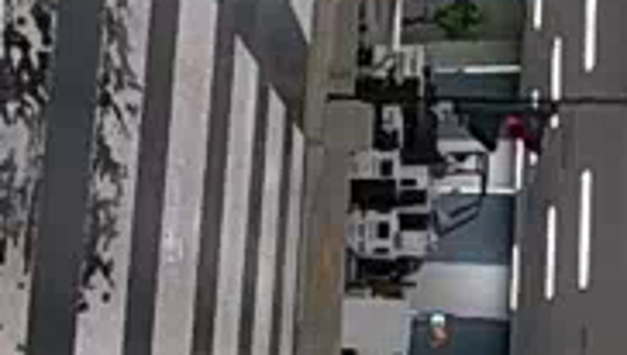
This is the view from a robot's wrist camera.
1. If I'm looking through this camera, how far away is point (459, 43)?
1339.8 cm
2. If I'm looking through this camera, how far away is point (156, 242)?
313.8 cm
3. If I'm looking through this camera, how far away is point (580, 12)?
952.9 cm
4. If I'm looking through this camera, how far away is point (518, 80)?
1339.6 cm
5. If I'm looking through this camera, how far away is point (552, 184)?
1089.1 cm
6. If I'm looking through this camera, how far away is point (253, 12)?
473.0 cm
